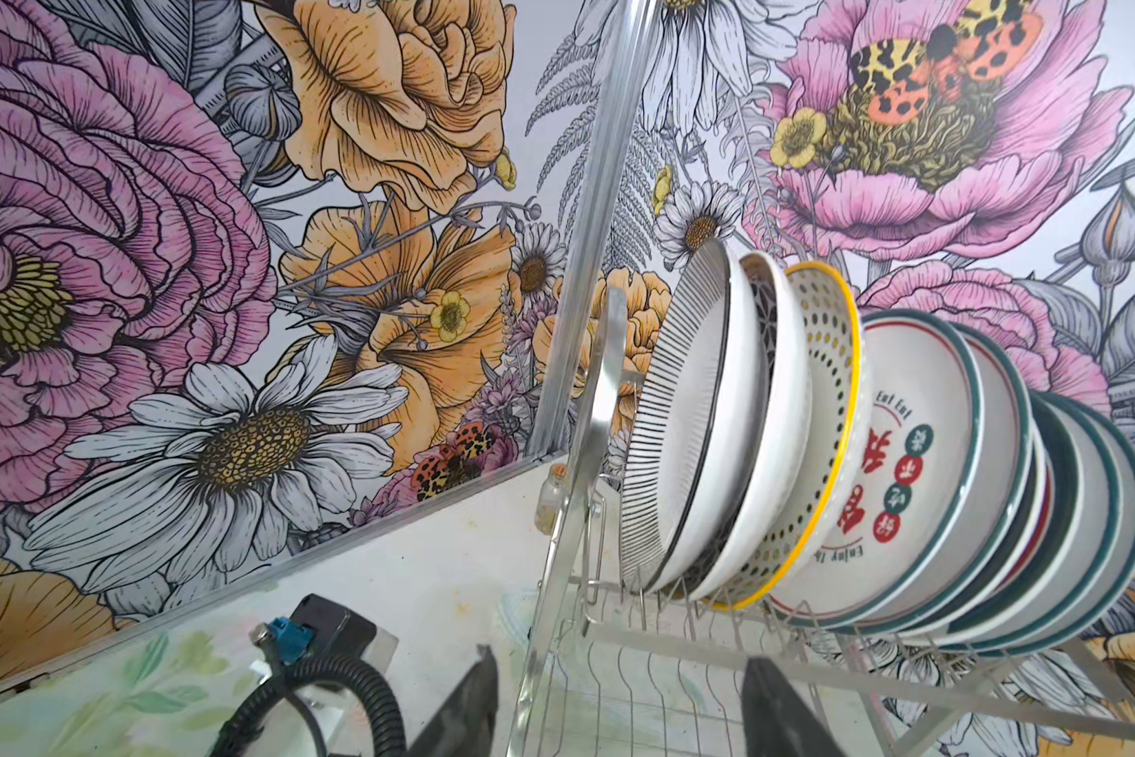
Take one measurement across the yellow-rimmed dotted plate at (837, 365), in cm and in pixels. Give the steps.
Actual size ~ 14.4 cm
Edge pixels: (771, 590), (843, 280)
Size in the image = sqrt((843 - 771)**2 + (590 - 280)**2) = 318 px
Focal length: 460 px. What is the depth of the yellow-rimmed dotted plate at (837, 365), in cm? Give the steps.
Distance = focal length * actual size / size in the image = 460 * 14.4 / 318 = 20.8 cm
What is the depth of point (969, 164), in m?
0.449
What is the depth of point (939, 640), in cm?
26.0
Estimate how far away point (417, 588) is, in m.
0.548
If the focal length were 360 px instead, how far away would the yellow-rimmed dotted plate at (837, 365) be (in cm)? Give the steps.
Distance = focal length * actual size / size in the image = 360 * 14.4 / 318 = 16.3 cm
